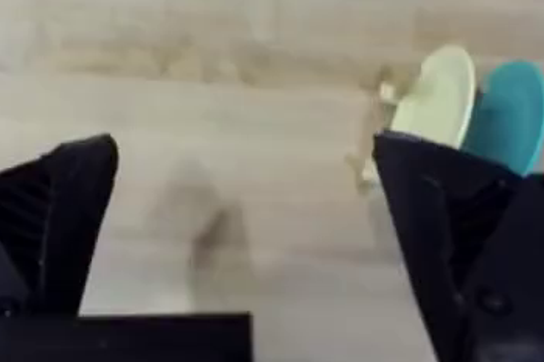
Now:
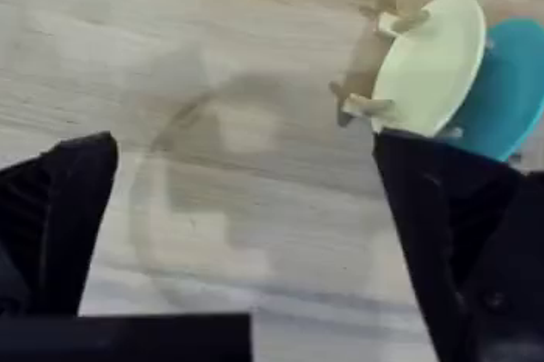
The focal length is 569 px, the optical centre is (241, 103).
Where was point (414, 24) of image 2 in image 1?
[410, 83]
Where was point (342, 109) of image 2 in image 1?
[360, 178]
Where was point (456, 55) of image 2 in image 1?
[452, 96]
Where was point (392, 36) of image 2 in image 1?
[394, 104]
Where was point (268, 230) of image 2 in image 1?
[305, 314]
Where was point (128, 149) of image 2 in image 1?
[155, 244]
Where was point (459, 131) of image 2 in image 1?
hidden
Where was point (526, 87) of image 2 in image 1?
[527, 118]
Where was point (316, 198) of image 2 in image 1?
[349, 273]
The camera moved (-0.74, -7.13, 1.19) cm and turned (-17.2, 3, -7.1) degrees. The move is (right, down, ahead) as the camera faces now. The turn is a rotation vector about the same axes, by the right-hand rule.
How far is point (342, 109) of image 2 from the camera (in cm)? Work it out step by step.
Same point in image 1: (360, 178)
Lens distortion: small
With the camera's turn undone = (360, 178) rotated by (17.2, -3, 7.1) degrees = (330, 19)
Parallax in y = 19 - 109 = -90 px
Pixels from centre = 19 - 103 = -84 px
Depth = (focal length × move down - pixels from centre × move ahead) / parallax = (569 × (-7.13) - (-84) × 1.19) / (-90) = (-4056.97 - (-99.96)) / (-90) = -3957.01 / (-90) = 44.0 cm
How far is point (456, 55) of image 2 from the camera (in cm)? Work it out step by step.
Same point in image 1: (452, 96)
Lens distortion: small
With the camera's turn undone = (452, 96) rotated by (17.2, -3, 7.1) degrees = (437, -53)
Parallax in y = -53 - 55 = -108 px
Pixels from centre = -53 - 103 = -156 px
Depth = (focal length × move down - pixels from centre × move ahead) / parallax = (569 × (-7.13) - (-156) × 1.19) / (-108) = (-4056.97 - (-185.64)) / (-108) = -3871.33 / (-108) = 35.8 cm
